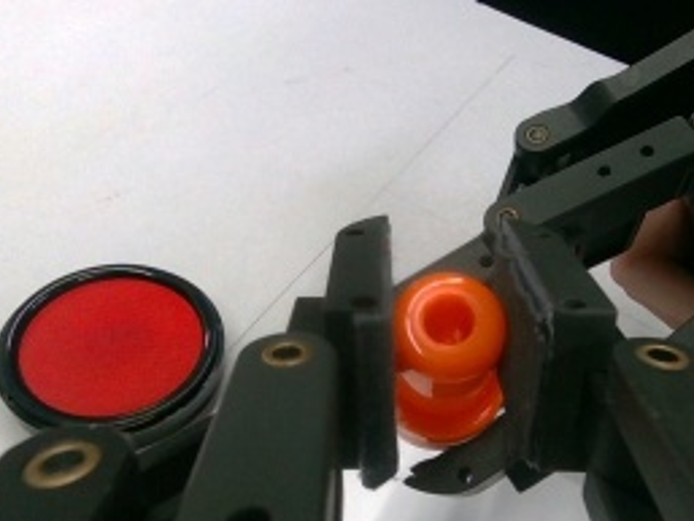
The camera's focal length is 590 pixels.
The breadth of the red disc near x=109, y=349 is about 6 centimetres.
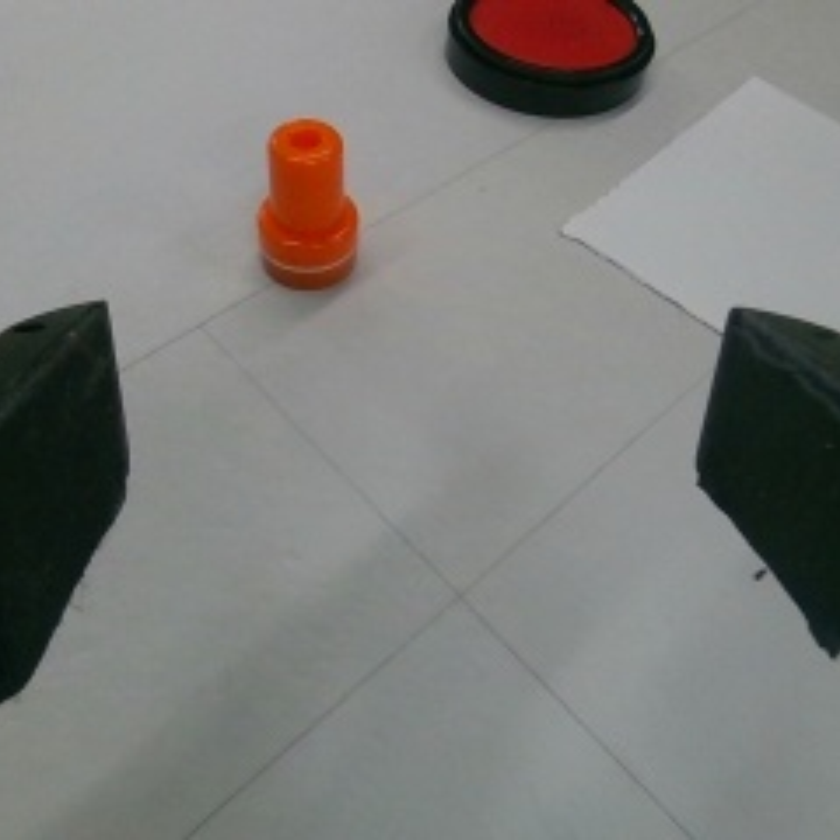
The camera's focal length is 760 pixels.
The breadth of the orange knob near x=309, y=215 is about 2 centimetres.
